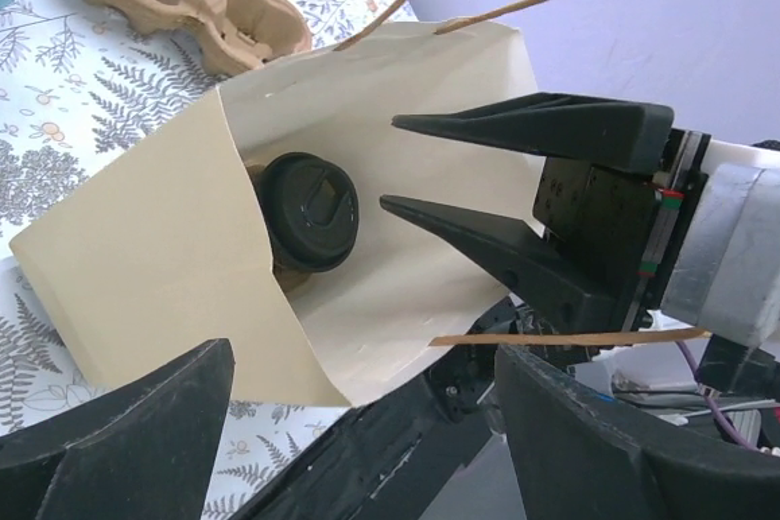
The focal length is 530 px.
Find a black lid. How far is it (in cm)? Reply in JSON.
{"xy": [310, 204], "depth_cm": 37.0}
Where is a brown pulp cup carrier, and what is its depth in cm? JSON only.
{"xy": [244, 23], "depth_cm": 51.0}
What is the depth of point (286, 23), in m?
0.513
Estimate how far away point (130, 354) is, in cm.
28.9
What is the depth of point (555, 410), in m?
0.103
